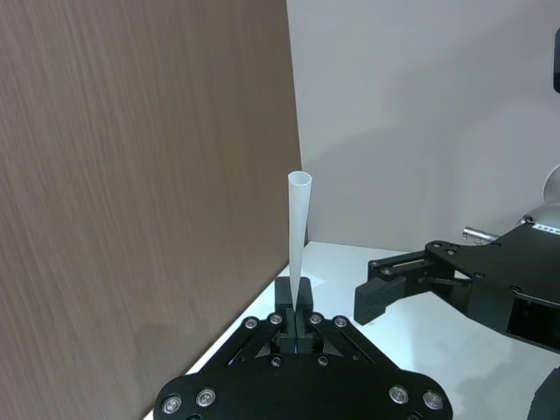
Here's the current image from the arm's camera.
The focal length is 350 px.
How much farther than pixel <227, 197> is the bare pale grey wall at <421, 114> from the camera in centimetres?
Approximately 8.9 cm.
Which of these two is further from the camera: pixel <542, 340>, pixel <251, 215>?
Pixel <251, 215>.
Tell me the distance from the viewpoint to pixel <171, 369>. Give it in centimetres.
Approximately 45.8 cm.
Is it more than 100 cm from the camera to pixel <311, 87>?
Nope.
